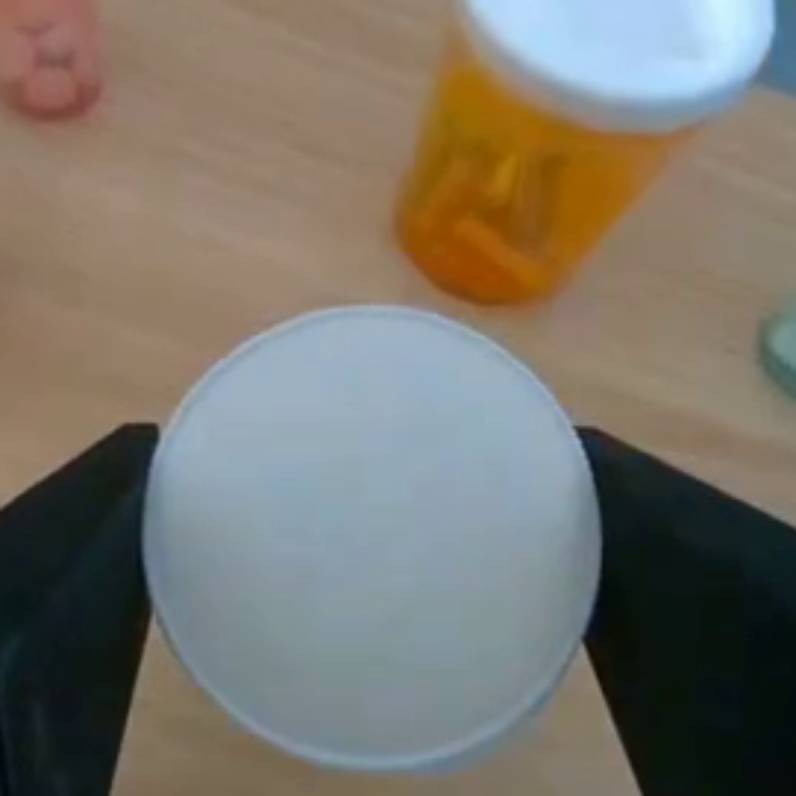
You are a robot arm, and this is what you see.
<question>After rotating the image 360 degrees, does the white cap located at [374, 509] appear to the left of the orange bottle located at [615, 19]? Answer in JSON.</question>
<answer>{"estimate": "yes"}</answer>
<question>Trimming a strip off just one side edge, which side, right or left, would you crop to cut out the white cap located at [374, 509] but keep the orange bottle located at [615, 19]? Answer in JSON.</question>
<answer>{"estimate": "left"}</answer>
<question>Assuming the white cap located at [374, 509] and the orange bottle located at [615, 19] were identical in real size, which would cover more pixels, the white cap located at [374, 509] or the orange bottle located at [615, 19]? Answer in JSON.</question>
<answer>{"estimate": "the white cap"}</answer>
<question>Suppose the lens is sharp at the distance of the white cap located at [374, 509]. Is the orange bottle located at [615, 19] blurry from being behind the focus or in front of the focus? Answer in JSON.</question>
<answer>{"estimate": "behind the focus"}</answer>
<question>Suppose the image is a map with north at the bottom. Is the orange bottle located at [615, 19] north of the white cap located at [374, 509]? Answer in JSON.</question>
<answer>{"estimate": "no"}</answer>
